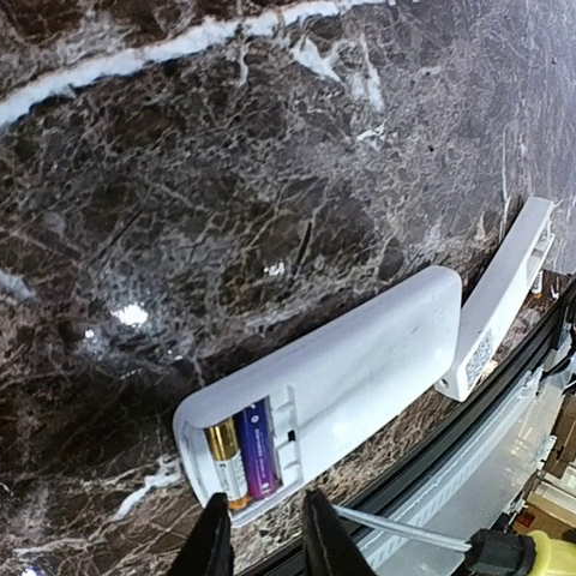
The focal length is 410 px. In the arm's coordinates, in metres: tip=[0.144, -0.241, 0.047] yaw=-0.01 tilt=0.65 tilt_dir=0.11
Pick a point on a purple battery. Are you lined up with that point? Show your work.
Purple battery: pixel (253, 431)
Where the gripper would land if lowered straight down: (216, 456)
Error right in the picture ≈ 0.013 m
Error up in the picture ≈ 0.004 m
Picture right, in the arm's axes = (cos(yaw), sin(yaw)) = (cos(-0.01), sin(-0.01)) = (1.000, -0.010)
Picture up, in the arm's axes = (-sin(yaw), cos(yaw)) = (0.010, 1.000)
Move = error right × picture right + error up × picture up = 0.013 × (1.000, -0.010) + 0.004 × (0.010, 1.000) = (0.013, 0.004) m
Goal = tip + move = (0.144, -0.241) + (0.013, 0.004) = (0.157, -0.237) m
Length of the move = √(0.013² + 0.004²) = 0.014 m
Lined up (within 0.02 m)? 0.014 < 0.02, so yes
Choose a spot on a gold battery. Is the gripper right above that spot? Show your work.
Gold battery: pixel (222, 435)
Where the gripper would land if lowered straight down: (216, 456)
Error right in the picture ≈ 0.003 m
Error up in the picture ≈ 0.008 m
Picture right, in the arm's axes = (cos(yaw), sin(yaw)) = (cos(-0.01), sin(-0.01)) = (1.000, -0.010)
Picture up, in the arm's axes = (-sin(yaw), cos(yaw)) = (0.010, 1.000)
Move = error right × picture right + error up × picture up = 0.003 × (1.000, -0.010) + 0.008 × (0.010, 1.000) = (0.003, 0.008) m
Goal = tip + move = (0.144, -0.241) + (0.003, 0.008) = (0.147, -0.233) m
Length of the move = √(0.003² + 0.008²) = 0.009 m
Lined up (within 0.02 m)? 0.009 < 0.02, so yes
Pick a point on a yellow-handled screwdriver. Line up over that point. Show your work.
Yellow-handled screwdriver: pixel (491, 552)
Where the gripper would land if lowered straight down: (216, 456)
Error right in the picture ≈ 0.039 m
Error up in the picture ≈ -0.015 m
Picture right, in the arm's axes = (cos(yaw), sin(yaw)) = (cos(-0.01), sin(-0.01)) = (1.000, -0.010)
Picture up, in the arm's axes = (-sin(yaw), cos(yaw)) = (0.010, 1.000)
Move = error right × picture right + error up × picture up = 0.039 × (1.000, -0.010) + (-0.015) × (0.010, 1.000) = (0.039, -0.015) m
Goal = tip + move = (0.144, -0.241) + (0.039, -0.015) = (0.183, -0.256) m
Length of the move = √(0.039² + (-0.015)²) = 0.042 m
Already lined up (within 0.02 m)? 0.042 ≥ 0.02, so no
